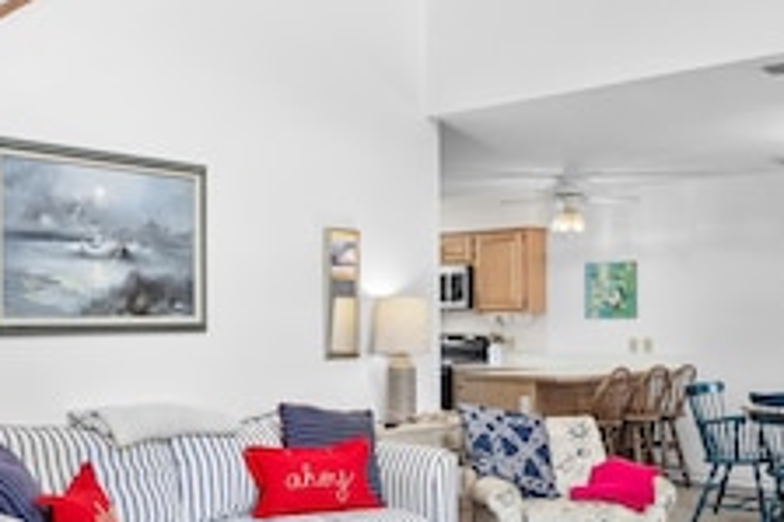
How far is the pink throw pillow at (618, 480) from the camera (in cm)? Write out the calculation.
Edges: (573, 486), (654, 503)
Physical size ≈ 37.6 cm
Apparent size = √((654 - 573)² + (503 - 486)²) = 83 px
Focal length ≈ 1030 px
Distance from the camera = focal length × physical size / apparent size = 1030 × 37.6 / 83 = 466.6 cm
